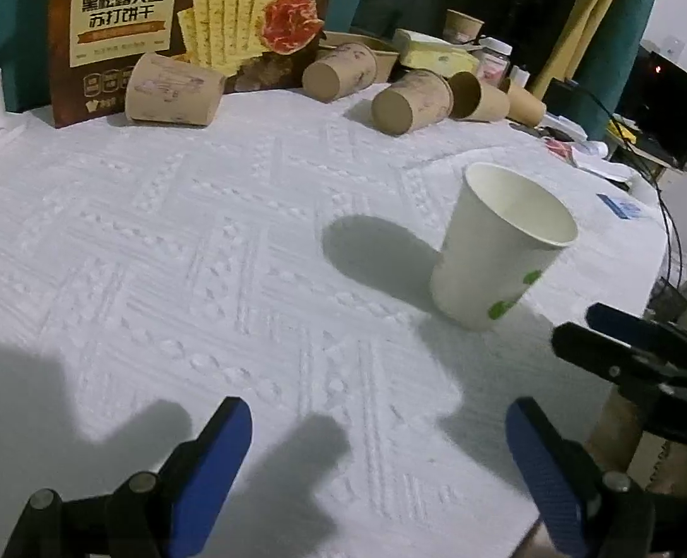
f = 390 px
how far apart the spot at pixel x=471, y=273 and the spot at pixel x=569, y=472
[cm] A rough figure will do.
14 cm
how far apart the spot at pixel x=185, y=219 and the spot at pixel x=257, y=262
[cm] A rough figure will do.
6 cm
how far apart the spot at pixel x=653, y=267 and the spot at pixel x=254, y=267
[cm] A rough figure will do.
45 cm
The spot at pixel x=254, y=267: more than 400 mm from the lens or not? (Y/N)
N
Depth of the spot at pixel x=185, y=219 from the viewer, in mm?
247 mm
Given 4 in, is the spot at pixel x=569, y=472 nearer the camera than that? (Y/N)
Y
